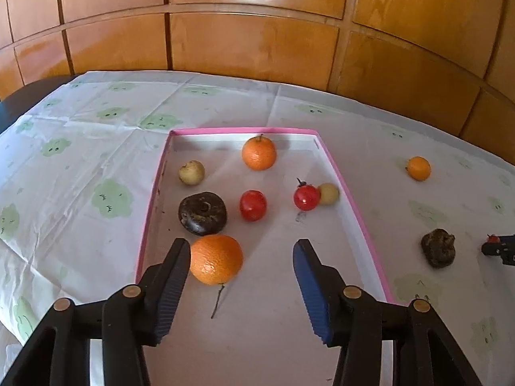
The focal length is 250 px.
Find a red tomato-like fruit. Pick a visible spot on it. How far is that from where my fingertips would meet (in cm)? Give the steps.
Where the fingertips would meet: at (240, 243), depth ≈ 13.1 cm
Red tomato-like fruit: at (252, 200), depth ≈ 22.1 cm
Forward = object depth − fingertip depth = 22.1 − 13.1 = 9.0 cm
Right of the fingertips ≈ 1.1 cm
Down from the fingertips ≈ -1.6 cm
Total distance = √(forward² + right² + down²) = √(9.0² + 1.1² + (-1.6)²) = 9.2 cm
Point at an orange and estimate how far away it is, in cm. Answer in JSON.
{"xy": [217, 254], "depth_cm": 16.4}
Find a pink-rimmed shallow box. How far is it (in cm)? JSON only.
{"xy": [254, 361], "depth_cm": 14.1}
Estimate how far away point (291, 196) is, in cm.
25.7
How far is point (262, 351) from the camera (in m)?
0.15
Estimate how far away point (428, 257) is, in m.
0.20
